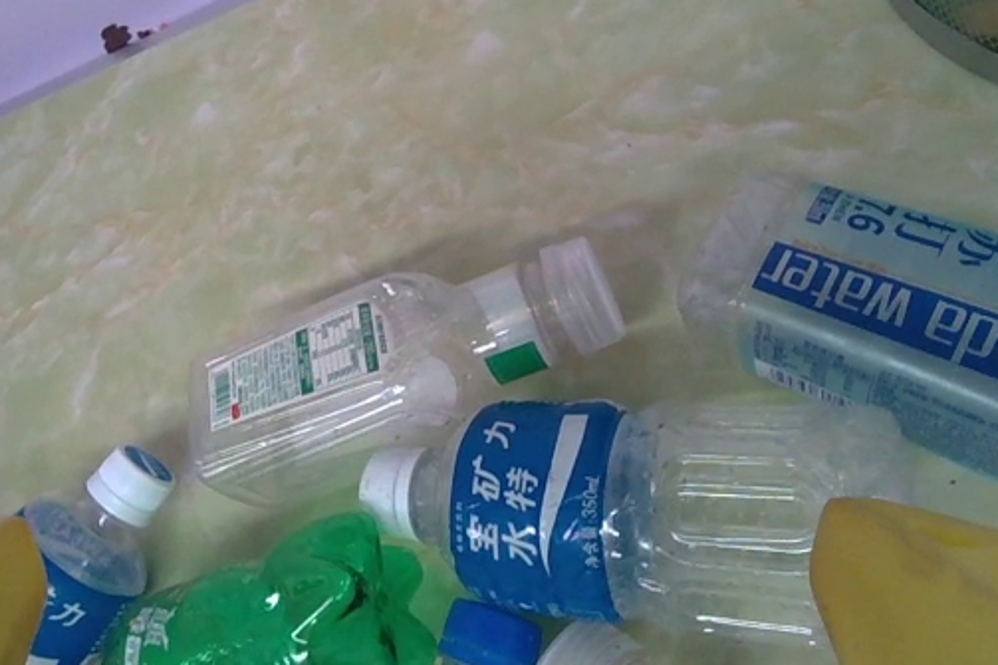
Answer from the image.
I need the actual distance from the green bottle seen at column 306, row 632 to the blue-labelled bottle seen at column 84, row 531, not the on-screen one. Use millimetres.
120 mm.
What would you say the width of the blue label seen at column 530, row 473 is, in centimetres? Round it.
4 cm.
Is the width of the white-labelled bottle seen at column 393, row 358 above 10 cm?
No.
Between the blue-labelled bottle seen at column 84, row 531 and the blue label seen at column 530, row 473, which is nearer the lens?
The blue label.
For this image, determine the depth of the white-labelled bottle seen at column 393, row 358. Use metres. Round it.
0.26 m.
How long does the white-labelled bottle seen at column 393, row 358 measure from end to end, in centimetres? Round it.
16 cm.
